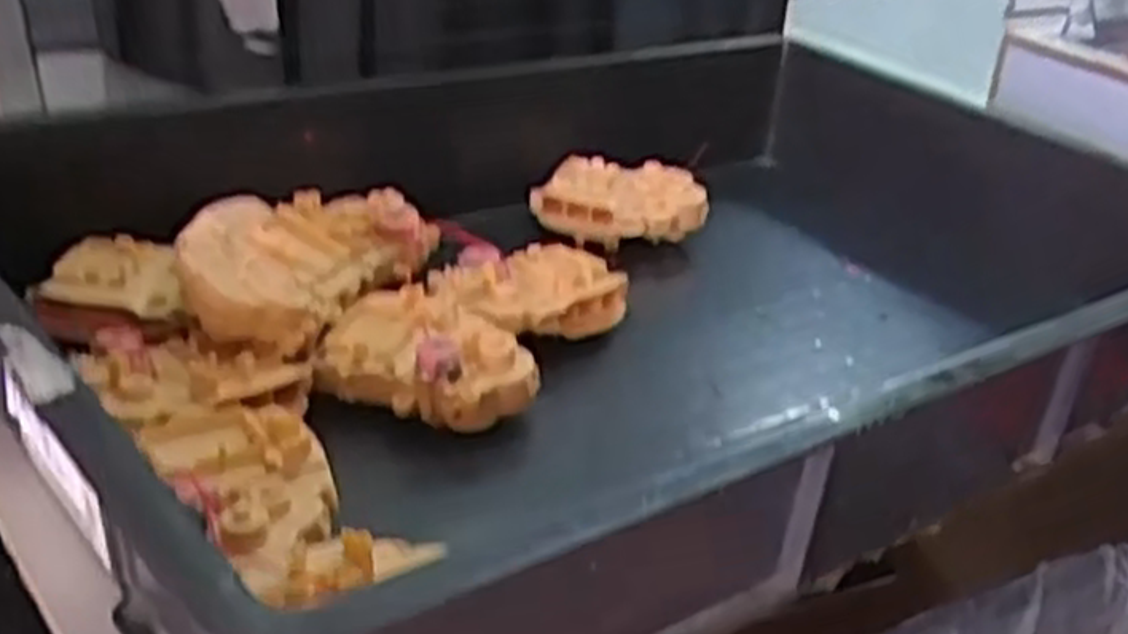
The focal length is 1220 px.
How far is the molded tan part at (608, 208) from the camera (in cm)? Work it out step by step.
Opposite edges: (529, 198), (709, 210)
Physical size ≈ 11.6 cm
Apparent size = √((709 - 529)² + (210 - 198)²) = 180 px
Depth = focal length × physical size / apparent size = 1220 × 11.6 / 180 = 78.6 cm
